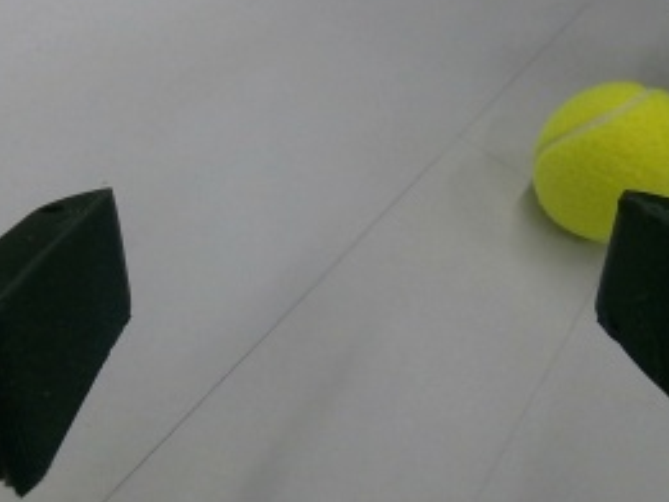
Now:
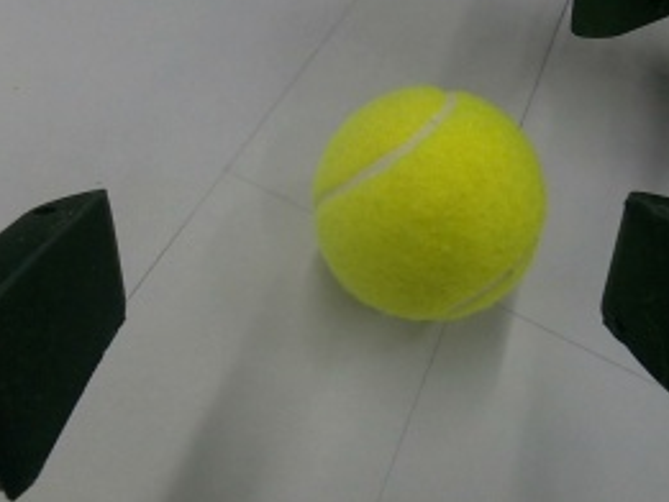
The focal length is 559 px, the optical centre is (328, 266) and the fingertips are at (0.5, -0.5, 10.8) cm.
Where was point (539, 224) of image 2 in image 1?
out of view
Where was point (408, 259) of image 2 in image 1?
[610, 180]
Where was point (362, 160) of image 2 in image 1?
[585, 117]
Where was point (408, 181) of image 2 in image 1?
[618, 130]
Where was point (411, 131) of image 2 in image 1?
[621, 102]
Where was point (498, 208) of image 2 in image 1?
out of view
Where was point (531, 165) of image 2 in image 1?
out of view
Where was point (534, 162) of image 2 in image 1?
out of view
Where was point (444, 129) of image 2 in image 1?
[645, 102]
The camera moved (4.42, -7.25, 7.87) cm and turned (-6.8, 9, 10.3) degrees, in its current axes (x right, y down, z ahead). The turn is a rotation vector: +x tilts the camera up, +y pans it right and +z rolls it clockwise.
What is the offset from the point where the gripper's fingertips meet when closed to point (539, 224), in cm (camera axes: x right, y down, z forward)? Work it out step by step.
In image 1: out of view, so can't triangulate
Depth by eye ≈ 15.1 cm
Right of the camera = (x - centre x) × depth / focal length = (539 - 328) × 15.1 / 559 = 5.7 cm
Down from the camera = (y - centre y) × depth / focal length = (224 - 266) × 15.1 / 559 = -1.1 cm
Offset = (right, down, depth) - fingertips = (5.7, -1.1, 15.1) - (0.5, -0.5, 10.8) = (5.2, -0.6, 4.3) cm
Between the fingers? no
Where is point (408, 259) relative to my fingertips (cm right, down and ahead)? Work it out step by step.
In image 1: (610, 180)
Lens distortion: small
Corrected for the turn = (610, 180) rotated by (6.8, -9, -10.3) degrees = (489, 78)
Disparity in y = 78 - 259 = -181 px
Pixels from centre = 78 - 266 = -188 px
Depth = (focal length × move down - pixels from centre × move ahead) / disparity = (559 × (-7.25) - (-188) × 7.87) / (-181) = (-4052.75 - (-1479.56)) / (-181) = -2573.19 / (-181) = 14.2 cm
Right of the camera = (x - centre x) × depth / focal length = (408 - 328) × 14.2 / 559 = 2.0 cm
Down from the camera = (y - centre y) × depth / focal length = (259 - 266) × 14.2 / 559 = -0.2 cm
Offset = (right, down, depth) - fingertips = (2.0, -0.2, 14.2) - (0.5, -0.5, 10.8) = (1.5, 0.3, 3.4) cm
Between the fingers? no
